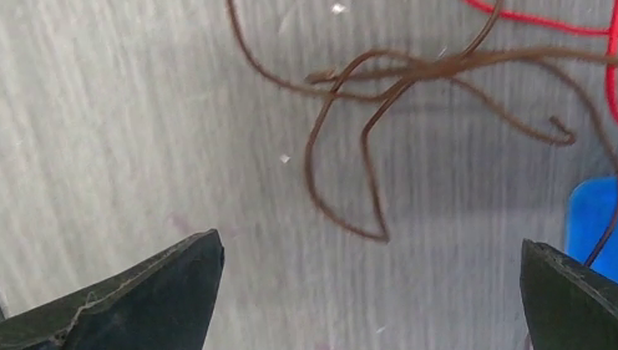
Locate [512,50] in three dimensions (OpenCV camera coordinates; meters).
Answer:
(0.062, -0.038, 0.158)

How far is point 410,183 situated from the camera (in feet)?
0.582

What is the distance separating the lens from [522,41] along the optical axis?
15.7 centimetres

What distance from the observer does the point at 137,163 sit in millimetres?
181

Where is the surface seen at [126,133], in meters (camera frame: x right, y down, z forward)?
(-0.056, -0.013, 0.177)

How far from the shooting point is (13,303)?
0.205 m

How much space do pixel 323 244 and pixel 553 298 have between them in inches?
3.54

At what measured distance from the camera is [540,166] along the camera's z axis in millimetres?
172

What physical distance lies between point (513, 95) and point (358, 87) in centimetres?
4.9

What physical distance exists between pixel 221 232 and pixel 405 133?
0.233 ft

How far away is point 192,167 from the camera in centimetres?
18.0

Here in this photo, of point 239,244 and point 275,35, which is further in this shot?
point 239,244

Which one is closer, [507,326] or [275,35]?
[275,35]

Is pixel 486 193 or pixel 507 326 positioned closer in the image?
pixel 486 193

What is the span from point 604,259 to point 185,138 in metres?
0.137

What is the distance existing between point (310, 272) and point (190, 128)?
0.211 feet

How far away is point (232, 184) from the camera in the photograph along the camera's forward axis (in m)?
0.182

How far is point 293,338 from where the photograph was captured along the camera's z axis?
20.5cm

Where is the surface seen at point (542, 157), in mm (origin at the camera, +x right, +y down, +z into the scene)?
(77, -6, 170)

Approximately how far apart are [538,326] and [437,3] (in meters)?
0.094

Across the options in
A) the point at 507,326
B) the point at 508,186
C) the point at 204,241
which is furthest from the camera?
the point at 507,326

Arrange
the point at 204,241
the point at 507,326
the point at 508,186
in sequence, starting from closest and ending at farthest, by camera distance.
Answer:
1. the point at 204,241
2. the point at 508,186
3. the point at 507,326

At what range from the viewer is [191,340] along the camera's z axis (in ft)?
0.432
